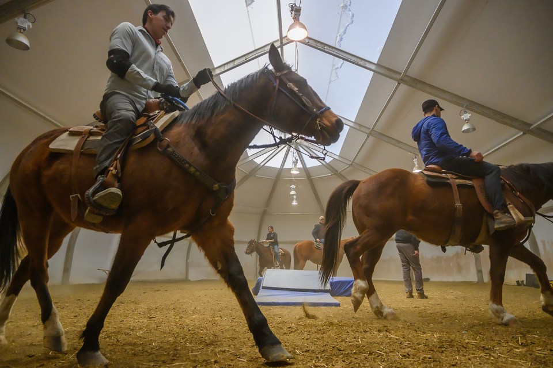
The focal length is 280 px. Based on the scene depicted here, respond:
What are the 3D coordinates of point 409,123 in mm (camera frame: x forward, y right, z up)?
(8664, 4153, 1875)

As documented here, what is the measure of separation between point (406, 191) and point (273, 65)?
7.53ft

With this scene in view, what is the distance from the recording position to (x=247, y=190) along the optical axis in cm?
1612

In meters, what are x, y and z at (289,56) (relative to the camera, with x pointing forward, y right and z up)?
(8.98, 0.42, 4.12)

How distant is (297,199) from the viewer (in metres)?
16.9

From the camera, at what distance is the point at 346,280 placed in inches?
263

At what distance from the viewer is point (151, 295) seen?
6.75 m

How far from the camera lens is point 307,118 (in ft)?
6.39

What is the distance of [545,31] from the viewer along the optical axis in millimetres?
4543

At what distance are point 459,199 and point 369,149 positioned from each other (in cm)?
869

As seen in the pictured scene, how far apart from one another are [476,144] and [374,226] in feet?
21.8

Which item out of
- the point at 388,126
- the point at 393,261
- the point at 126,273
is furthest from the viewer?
the point at 393,261

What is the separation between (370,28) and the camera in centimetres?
693

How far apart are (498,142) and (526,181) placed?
495cm

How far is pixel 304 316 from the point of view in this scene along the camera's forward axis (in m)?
3.26

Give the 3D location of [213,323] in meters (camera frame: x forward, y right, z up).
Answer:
(2.98, -0.67, -1.50)

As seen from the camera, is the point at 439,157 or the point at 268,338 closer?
the point at 268,338

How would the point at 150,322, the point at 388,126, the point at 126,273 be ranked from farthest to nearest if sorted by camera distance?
the point at 388,126 → the point at 150,322 → the point at 126,273

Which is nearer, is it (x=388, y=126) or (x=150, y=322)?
(x=150, y=322)

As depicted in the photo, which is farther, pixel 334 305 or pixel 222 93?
pixel 334 305

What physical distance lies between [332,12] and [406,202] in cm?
584

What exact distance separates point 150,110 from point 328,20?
6666mm

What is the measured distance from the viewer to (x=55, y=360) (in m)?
1.69
